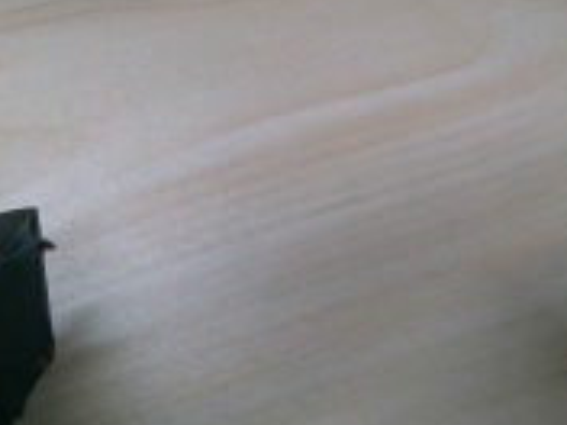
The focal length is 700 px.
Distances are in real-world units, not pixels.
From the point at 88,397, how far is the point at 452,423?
5.0cm

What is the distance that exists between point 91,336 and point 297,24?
6.8 cm

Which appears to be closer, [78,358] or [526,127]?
[78,358]

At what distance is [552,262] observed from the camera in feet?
0.352

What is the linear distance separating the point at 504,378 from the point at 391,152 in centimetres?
4.0

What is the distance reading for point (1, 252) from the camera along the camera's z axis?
0.245ft

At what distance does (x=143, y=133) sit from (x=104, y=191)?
13mm

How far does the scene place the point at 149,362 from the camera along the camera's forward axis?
0.097 m

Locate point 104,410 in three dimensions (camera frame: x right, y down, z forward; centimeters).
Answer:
(-2.4, 2.7, 9.4)

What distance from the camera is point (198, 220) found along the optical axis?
0.355 feet

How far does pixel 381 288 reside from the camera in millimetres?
104

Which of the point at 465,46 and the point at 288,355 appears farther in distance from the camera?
the point at 465,46

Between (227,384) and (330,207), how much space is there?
32 millimetres

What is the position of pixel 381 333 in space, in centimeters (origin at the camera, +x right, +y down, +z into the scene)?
(1.4, 1.7, 10.1)

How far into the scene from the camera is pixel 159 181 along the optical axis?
111 mm

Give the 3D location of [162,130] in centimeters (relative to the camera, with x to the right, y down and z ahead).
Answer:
(-2.0, -1.4, 11.6)

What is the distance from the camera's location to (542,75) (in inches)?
4.92

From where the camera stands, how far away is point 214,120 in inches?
4.64

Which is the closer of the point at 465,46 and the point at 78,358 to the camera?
the point at 78,358

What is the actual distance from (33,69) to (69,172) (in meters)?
0.023

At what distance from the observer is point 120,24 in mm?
128
